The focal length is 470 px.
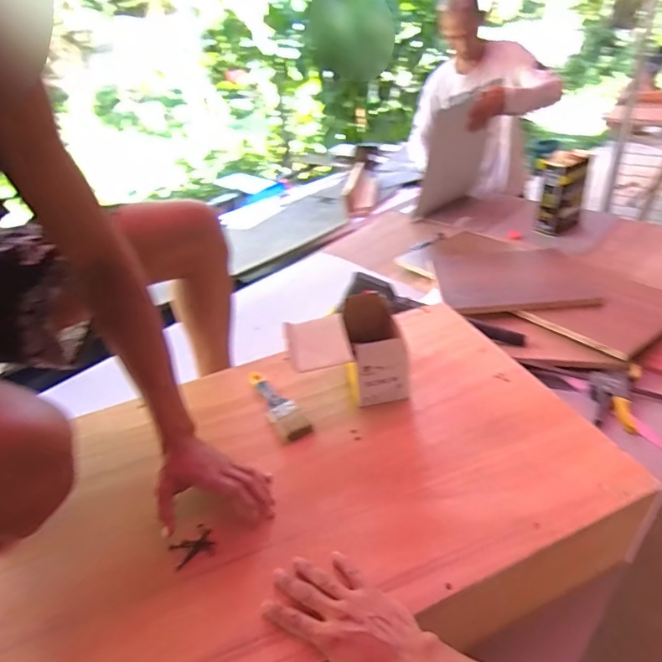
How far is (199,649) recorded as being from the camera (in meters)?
0.50

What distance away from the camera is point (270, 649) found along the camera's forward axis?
49.3cm

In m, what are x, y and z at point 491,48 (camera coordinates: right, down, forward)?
(0.648, -1.134, 1.894)

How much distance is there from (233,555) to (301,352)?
317 mm

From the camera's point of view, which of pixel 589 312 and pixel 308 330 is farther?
pixel 589 312

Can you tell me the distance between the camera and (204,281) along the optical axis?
0.89m

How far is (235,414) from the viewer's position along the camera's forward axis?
2.649 ft

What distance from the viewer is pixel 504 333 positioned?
112.6cm

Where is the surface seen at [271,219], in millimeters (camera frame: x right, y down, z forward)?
(-343, -642, 2743)

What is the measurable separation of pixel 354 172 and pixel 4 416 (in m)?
2.60

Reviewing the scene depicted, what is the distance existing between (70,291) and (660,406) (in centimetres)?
109.1

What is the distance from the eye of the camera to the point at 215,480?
631 mm

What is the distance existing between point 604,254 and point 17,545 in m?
1.67

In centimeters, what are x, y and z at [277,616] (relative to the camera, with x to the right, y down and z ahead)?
(-5.9, 32.0, 51.3)

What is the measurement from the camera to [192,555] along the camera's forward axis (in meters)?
0.59

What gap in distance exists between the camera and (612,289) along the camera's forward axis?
1.17 metres

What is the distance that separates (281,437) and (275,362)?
194mm

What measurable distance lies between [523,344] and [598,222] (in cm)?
81.9

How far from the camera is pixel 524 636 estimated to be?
623 millimetres

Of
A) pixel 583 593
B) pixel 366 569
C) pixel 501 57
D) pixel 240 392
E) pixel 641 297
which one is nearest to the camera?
pixel 366 569

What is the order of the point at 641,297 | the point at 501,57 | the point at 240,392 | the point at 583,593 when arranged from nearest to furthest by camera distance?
the point at 583,593, the point at 240,392, the point at 641,297, the point at 501,57

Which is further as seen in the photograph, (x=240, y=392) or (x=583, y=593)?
(x=240, y=392)

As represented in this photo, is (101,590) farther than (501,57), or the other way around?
(501,57)
